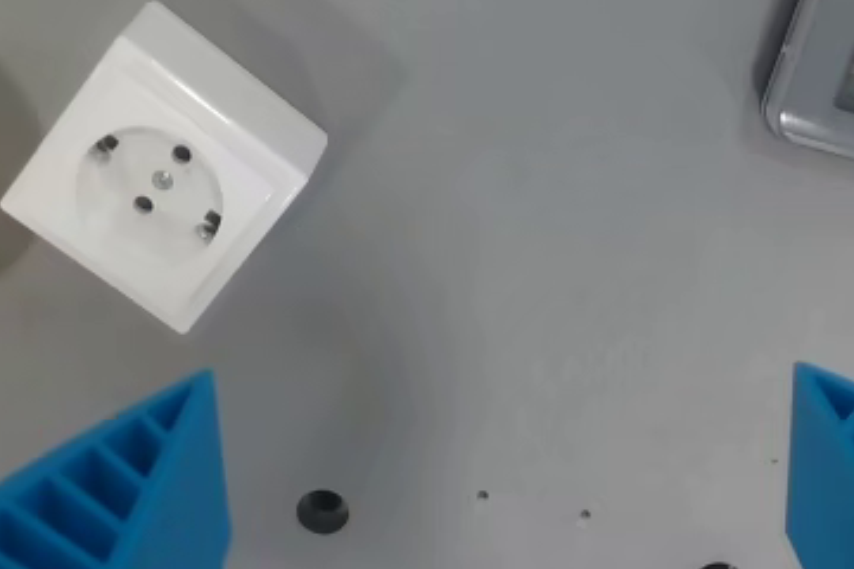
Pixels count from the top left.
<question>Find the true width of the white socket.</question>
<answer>6.1 cm</answer>
